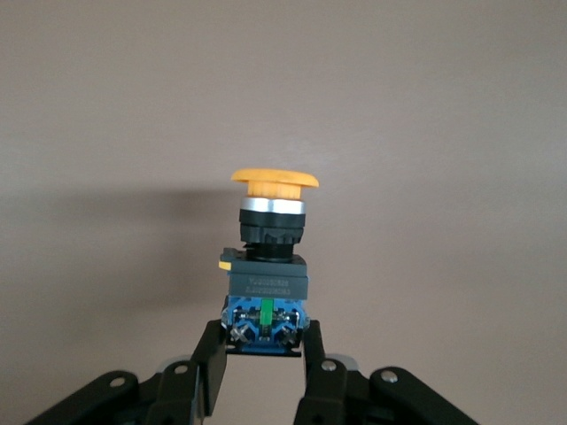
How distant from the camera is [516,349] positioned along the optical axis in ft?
1.223

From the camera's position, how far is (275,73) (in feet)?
1.034

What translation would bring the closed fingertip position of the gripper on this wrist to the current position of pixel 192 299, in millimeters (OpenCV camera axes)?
(-78, 22, 163)

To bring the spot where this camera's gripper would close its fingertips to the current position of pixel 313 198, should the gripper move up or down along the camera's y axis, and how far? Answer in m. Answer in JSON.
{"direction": "up", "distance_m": 0.074}

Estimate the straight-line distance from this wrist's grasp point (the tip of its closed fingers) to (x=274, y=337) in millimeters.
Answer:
26

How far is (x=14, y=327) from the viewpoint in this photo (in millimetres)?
311

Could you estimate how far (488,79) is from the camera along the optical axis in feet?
1.111

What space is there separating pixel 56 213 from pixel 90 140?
0.073 metres

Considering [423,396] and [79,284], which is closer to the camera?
[423,396]

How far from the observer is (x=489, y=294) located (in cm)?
36.2

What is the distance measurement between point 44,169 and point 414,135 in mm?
344

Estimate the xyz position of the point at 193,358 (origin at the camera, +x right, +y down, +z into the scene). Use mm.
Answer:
(-34, 53, 125)

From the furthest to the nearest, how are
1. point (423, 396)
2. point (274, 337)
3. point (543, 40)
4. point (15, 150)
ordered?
point (543, 40), point (15, 150), point (274, 337), point (423, 396)

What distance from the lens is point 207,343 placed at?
5.40 inches

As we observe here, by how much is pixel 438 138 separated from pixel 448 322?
0.631 feet

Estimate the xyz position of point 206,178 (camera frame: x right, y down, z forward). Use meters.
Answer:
(-0.073, -0.033, 0.318)

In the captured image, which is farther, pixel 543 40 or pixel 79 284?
pixel 543 40

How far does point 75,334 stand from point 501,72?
48.5 centimetres

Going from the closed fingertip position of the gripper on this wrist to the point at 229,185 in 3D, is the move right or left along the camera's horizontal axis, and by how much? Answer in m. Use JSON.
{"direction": "left", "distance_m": 0.041}

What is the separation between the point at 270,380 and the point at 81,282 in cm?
20.5

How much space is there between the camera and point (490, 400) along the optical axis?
1.232ft

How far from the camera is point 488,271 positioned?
360 mm

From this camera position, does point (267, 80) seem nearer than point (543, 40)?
Yes

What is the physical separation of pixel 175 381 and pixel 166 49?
28.7 centimetres

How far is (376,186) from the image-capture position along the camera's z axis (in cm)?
33.6

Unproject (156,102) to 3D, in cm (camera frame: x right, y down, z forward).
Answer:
(-11.6, -10.0, 30.6)

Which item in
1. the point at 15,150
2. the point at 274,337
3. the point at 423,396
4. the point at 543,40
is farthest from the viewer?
the point at 543,40
